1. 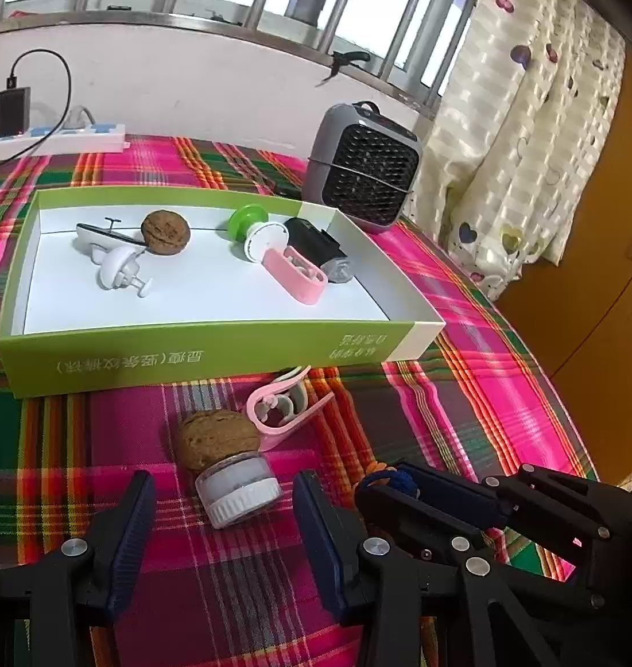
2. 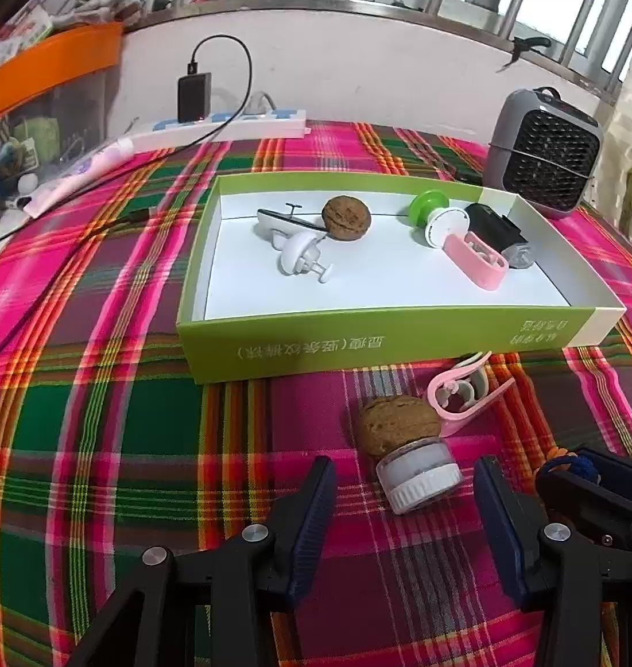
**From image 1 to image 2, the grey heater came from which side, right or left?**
left

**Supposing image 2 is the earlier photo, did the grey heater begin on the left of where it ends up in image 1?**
no

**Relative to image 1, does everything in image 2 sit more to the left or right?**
right

